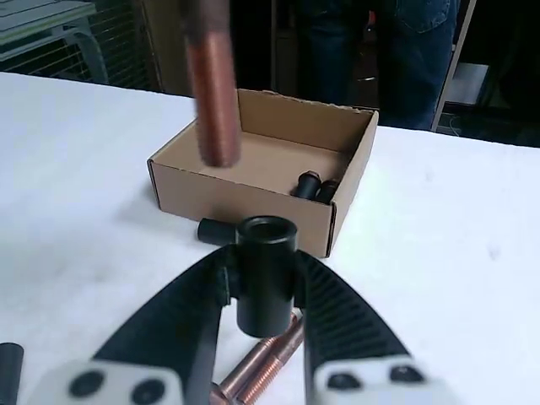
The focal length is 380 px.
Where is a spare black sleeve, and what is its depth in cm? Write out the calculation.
Position in the image: (215, 229)
Edges: (214, 245), (218, 221)
Size in pixels = sqrt((218 - 214)**2 + (245 - 221)**2) = 24 px
Physical size ~ 1.9 cm
Depth = focal length * physical size / size in pixels = 380 * 1.9 / 24 = 30.1 cm
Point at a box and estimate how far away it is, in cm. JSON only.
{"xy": [254, 203], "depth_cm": 29.0}
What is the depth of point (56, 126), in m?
0.44
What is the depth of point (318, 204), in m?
0.27
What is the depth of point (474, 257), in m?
0.29
